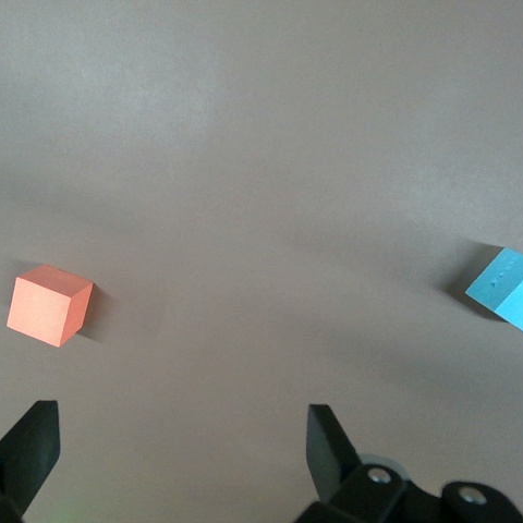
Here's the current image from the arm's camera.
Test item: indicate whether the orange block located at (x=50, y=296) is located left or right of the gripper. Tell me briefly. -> Left, no doubt.
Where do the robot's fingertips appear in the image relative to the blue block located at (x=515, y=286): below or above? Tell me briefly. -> The robot's fingertips appear below the blue block located at (x=515, y=286) in the image.
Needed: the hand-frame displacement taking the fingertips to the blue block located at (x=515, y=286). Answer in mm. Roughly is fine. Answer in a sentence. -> The move is 287 mm right, 25 mm up and 219 mm forward.
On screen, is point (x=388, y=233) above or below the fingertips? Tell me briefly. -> In the photo, point (x=388, y=233) is above the fingertips.
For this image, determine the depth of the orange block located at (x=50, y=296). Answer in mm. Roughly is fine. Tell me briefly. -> 436 mm from the camera.
